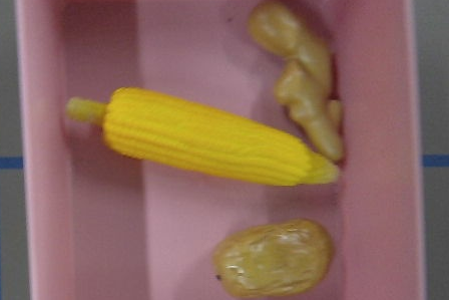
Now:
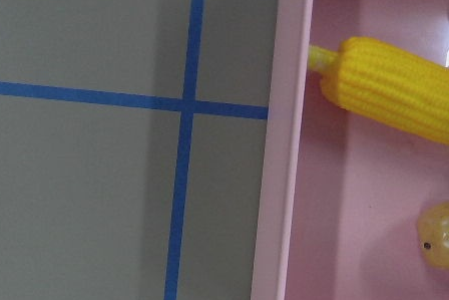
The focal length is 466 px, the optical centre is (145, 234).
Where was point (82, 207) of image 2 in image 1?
out of view
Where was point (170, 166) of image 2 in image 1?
out of view
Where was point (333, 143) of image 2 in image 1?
[133, 185]
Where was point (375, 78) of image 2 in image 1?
[135, 128]
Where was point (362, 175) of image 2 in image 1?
[165, 211]
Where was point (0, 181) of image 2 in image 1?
out of view
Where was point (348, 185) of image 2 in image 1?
[152, 222]
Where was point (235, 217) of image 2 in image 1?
hidden
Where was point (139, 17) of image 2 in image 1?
out of view
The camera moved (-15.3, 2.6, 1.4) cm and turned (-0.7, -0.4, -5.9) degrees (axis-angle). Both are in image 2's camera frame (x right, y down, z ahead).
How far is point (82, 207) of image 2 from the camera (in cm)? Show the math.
In image 1: out of view, so can't triangulate
Depth ≈ 37.8 cm
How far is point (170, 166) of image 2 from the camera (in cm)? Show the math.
In image 1: out of view, so can't triangulate
Depth ≈ 37.6 cm
